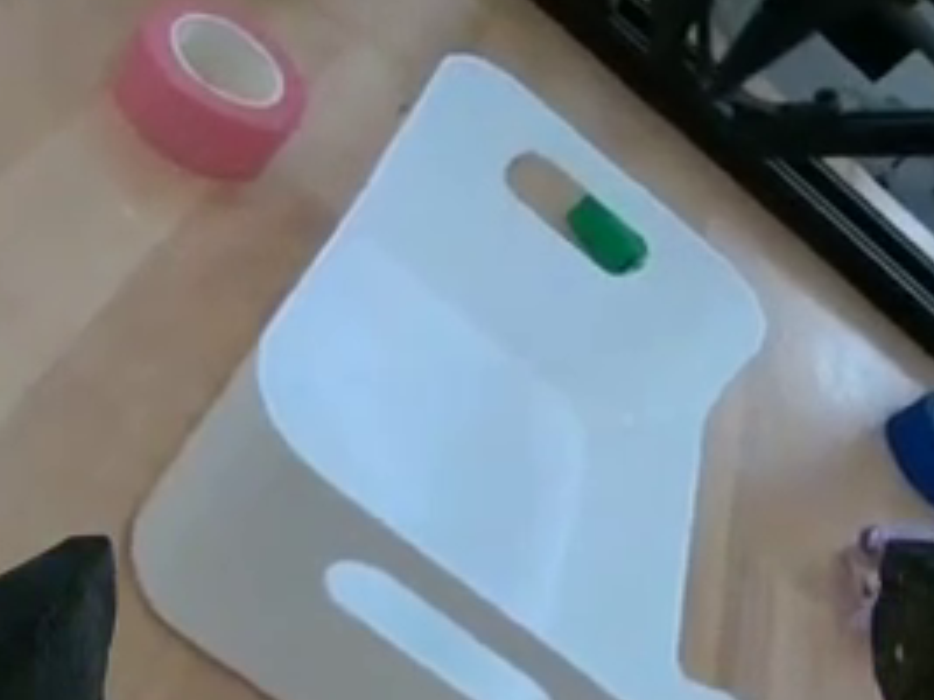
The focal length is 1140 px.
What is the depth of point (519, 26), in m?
0.600
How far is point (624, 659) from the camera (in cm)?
30.1
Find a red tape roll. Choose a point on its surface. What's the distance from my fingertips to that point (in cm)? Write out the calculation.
Where the fingertips would meet: at (485, 574), depth ≈ 11.0 cm
Red tape roll: at (211, 89), depth ≈ 36.6 cm
Ahead = object depth − fingertip depth = 36.6 − 11.0 = 25.6 cm
Right of the fingertips ≈ -6.4 cm
Down from the fingertips ≈ -11.2 cm
Straight-line distance = √(ahead² + right² + down²) = √(25.6² + (-6.4)² + (-11.2)²) = 28.7 cm
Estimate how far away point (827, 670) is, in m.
0.429
